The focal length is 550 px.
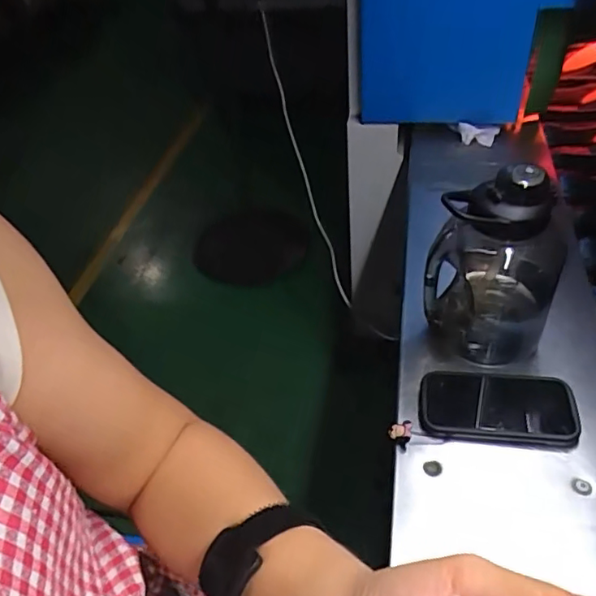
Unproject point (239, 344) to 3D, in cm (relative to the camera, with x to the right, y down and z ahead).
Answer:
(-22.8, 18.1, 213.7)

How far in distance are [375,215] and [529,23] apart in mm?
641

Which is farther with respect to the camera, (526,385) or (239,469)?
(526,385)

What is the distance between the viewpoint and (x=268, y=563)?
0.245m

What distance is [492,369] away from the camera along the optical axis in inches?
24.48

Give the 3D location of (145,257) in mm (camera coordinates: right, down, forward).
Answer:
(-615, -162, 2233)

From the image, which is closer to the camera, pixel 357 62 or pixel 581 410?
pixel 581 410

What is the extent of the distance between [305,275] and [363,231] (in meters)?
0.657

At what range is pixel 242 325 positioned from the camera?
6.917ft

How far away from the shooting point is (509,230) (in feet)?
1.706

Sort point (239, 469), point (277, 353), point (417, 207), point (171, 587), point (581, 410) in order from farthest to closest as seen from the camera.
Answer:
point (277, 353), point (417, 207), point (581, 410), point (171, 587), point (239, 469)

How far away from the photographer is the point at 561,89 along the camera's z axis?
3.881 feet

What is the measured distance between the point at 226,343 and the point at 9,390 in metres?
1.906

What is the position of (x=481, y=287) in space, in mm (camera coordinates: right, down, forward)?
(215, -13, 647)

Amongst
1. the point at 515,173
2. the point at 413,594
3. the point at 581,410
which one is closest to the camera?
the point at 413,594

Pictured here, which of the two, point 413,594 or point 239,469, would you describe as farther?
point 239,469

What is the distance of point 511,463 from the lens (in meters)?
0.556

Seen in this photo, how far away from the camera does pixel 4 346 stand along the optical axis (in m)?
0.218

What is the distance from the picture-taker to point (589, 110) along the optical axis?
3.832ft

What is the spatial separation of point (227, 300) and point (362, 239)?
0.875m

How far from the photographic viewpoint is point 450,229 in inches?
23.14

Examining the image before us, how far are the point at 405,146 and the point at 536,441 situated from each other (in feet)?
2.293

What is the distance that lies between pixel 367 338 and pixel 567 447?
119.9 cm
